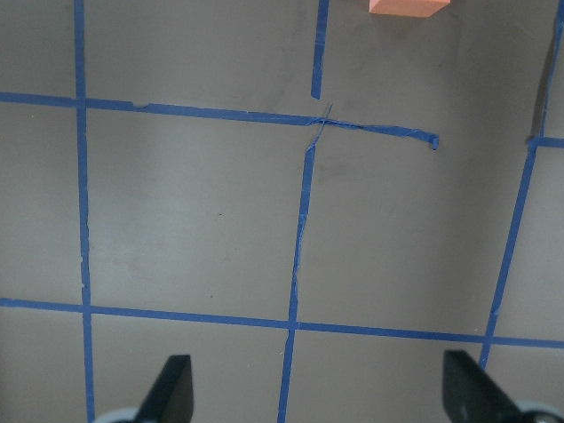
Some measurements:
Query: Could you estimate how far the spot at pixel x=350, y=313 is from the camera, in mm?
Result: Approx. 488 millimeters
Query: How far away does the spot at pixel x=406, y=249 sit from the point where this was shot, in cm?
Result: Approx. 46.7 centimeters
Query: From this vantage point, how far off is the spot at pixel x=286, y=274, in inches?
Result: Approx. 18.8 inches
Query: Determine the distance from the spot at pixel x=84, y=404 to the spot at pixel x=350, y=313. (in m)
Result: Approx. 0.359 meters
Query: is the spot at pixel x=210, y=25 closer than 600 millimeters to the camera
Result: Yes
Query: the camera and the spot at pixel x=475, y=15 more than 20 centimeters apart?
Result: Yes
